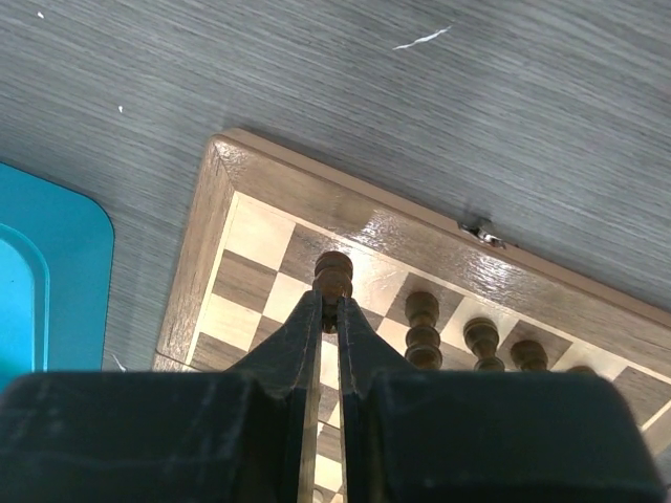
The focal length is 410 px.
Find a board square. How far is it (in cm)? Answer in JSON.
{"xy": [243, 282], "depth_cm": 22.1}
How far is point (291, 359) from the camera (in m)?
0.084
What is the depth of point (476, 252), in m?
0.194
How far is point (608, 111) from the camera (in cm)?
18.3
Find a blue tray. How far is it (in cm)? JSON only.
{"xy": [57, 235], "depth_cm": 21.3}
